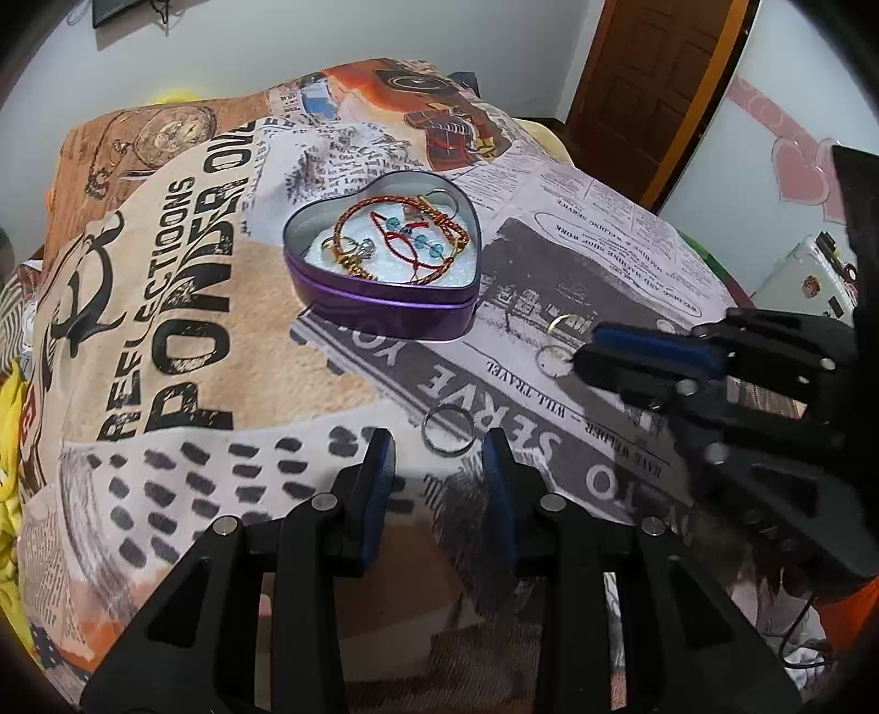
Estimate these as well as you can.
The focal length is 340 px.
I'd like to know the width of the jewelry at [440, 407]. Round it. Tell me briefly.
Looks like 2 centimeters.
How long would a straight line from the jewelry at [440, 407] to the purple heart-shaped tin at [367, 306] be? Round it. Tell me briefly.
I'd say 5 centimeters.
